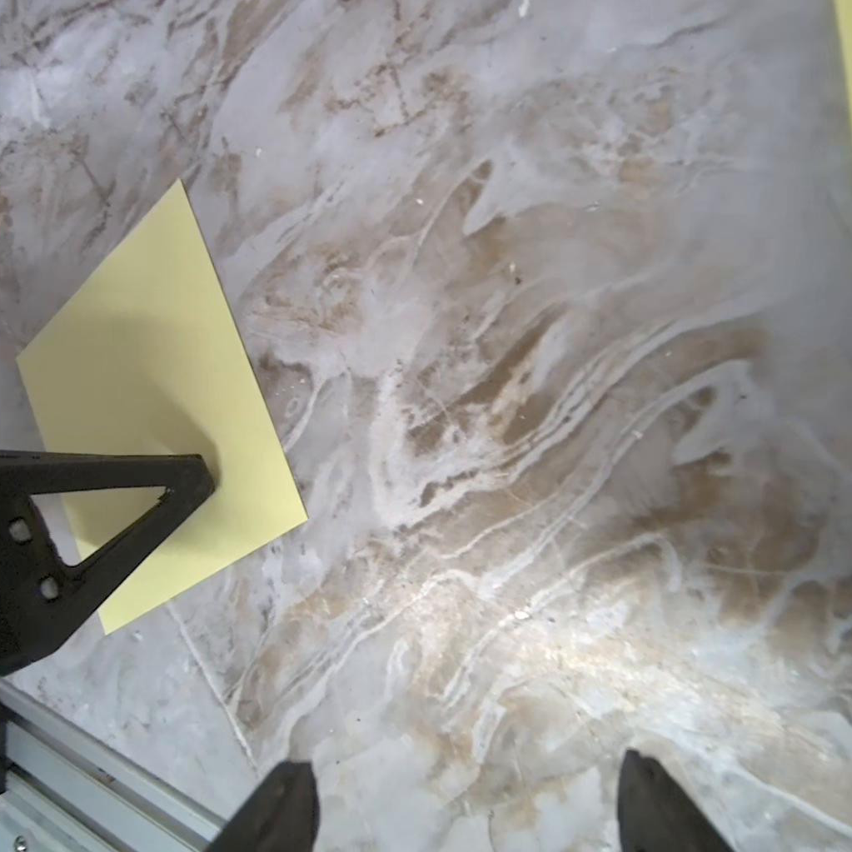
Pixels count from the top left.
**Question:** Are the gripper fingertips closer than 20 inches to the yellow paper located at (x=133, y=370)?
**Answer:** yep

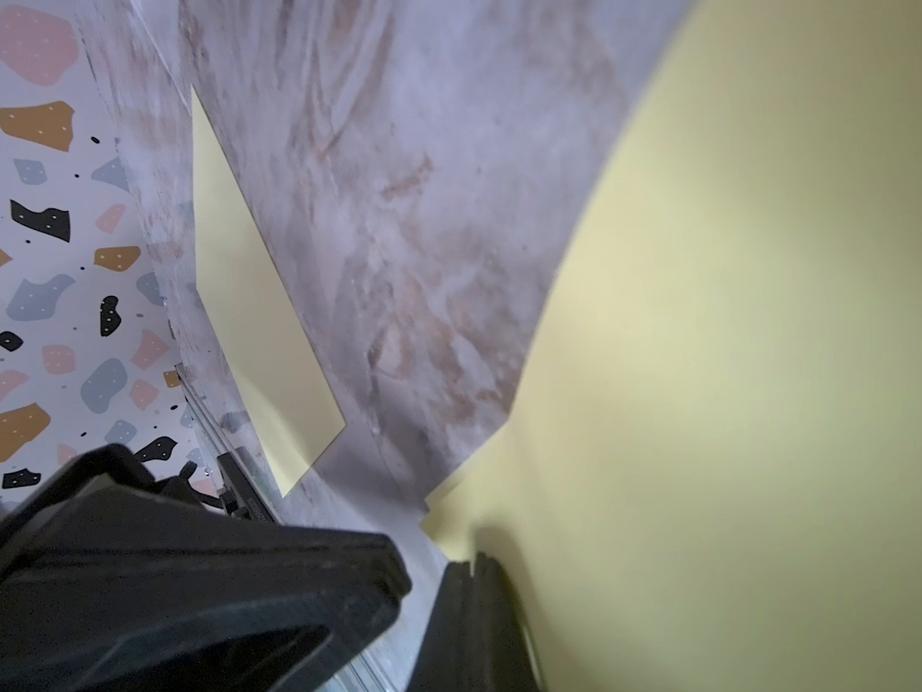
**Question:** Are the gripper fingertips closer than 2.8 inches to the yellow sheet located at (x=287, y=394)?
**Answer:** nope

